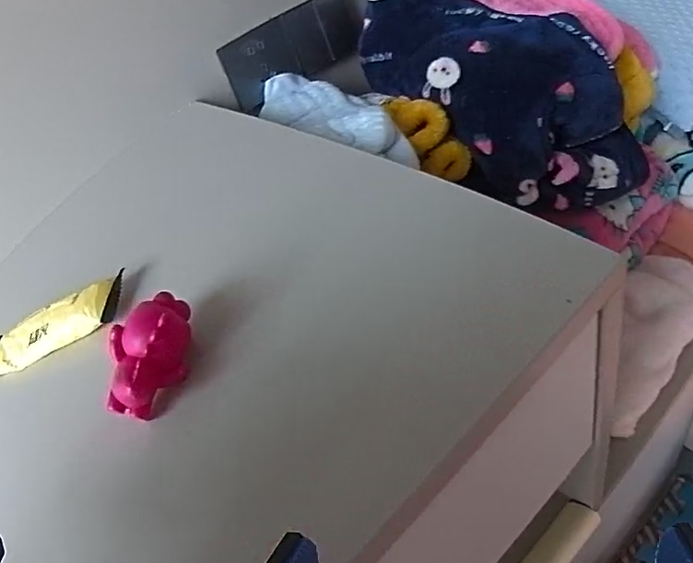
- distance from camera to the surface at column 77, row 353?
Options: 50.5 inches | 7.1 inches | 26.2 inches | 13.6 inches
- 13.6 inches
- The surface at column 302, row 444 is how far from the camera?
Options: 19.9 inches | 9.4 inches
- 9.4 inches
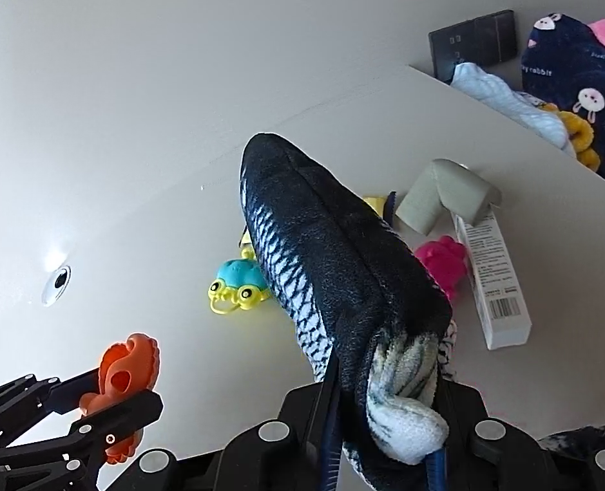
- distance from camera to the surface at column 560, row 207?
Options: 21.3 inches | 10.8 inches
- 10.8 inches
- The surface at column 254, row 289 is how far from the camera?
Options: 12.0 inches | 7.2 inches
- 12.0 inches
